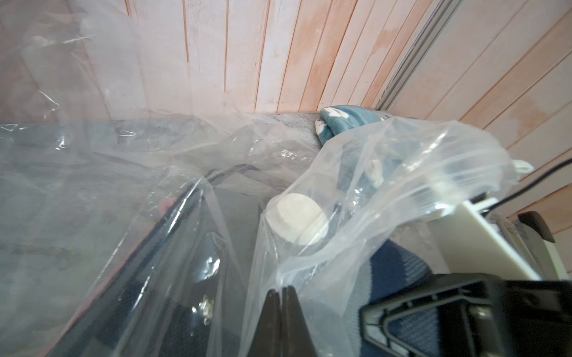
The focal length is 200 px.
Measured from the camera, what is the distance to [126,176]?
28.5 cm

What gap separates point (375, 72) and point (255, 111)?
372 millimetres

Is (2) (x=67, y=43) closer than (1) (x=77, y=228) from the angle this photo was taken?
No

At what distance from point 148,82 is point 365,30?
1.564 ft

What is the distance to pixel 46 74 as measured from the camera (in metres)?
0.284

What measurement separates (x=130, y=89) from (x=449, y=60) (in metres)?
0.737

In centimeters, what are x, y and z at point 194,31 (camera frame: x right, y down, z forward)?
(-14.5, -23.0, 32.9)

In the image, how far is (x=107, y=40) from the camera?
29.0cm

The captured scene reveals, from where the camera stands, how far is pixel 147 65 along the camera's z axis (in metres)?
0.330

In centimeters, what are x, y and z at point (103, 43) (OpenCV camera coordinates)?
(-26.0, -18.8, 29.1)

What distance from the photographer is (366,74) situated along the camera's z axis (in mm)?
565

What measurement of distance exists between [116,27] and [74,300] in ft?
1.083

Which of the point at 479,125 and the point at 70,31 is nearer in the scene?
the point at 70,31

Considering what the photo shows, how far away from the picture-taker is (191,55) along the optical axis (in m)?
0.348

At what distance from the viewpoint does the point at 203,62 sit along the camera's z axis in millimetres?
364

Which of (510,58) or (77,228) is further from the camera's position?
(510,58)

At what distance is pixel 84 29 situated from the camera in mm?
274

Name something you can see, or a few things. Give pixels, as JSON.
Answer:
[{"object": "small white clip", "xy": [523, 167]}]
